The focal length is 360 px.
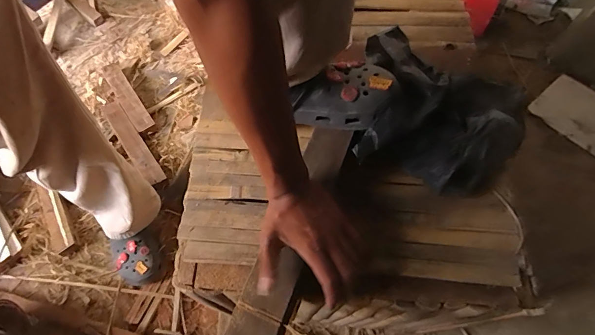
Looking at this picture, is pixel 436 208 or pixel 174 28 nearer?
pixel 436 208

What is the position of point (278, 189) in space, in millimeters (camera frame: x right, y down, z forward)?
(-23, 26, 416)

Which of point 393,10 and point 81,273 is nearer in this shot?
point 393,10

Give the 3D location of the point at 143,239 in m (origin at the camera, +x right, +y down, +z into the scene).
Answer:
(-0.385, 0.178, 0.876)

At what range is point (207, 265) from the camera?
0.484 meters

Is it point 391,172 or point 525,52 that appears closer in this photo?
point 391,172

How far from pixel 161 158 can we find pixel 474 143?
2.662ft

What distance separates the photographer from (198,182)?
1.762 ft

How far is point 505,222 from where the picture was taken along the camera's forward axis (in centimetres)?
51.6

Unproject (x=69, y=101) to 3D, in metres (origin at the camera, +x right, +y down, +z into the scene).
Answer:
(-0.341, -0.099, 0.516)

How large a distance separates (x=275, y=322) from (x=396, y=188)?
0.244 m

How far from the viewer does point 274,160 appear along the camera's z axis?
387mm

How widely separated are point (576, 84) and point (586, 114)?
0.334ft

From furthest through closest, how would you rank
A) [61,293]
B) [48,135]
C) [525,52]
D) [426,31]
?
[525,52] → [61,293] → [426,31] → [48,135]

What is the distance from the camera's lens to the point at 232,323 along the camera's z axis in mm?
416

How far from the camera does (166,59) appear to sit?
1.246 meters

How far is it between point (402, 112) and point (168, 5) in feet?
3.968

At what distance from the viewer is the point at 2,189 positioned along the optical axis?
0.970 meters

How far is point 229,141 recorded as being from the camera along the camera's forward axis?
0.570 metres

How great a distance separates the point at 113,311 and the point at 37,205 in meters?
0.400

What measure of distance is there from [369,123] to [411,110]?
56mm

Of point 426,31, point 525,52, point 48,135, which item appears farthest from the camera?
point 525,52

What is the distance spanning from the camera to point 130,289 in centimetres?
84.5
